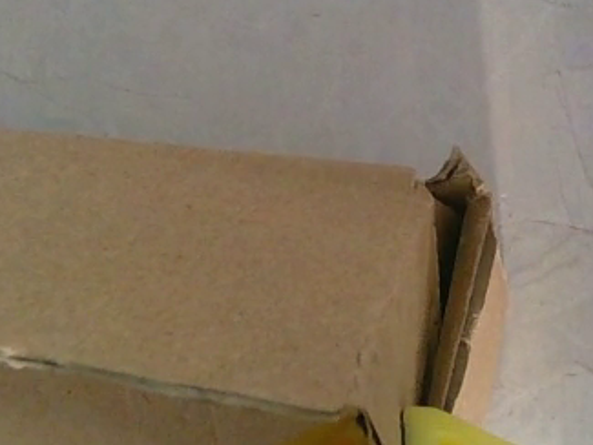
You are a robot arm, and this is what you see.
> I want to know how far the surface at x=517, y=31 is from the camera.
About 24.3 centimeters
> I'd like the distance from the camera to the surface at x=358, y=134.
About 26.2 centimeters
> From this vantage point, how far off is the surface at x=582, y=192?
About 23.6 centimeters
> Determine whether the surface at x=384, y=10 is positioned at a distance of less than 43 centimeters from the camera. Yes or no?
Yes
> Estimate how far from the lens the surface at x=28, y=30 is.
About 30.9 centimeters
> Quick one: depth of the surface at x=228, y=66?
About 27.9 centimeters
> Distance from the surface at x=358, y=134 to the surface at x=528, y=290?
About 8.3 centimeters
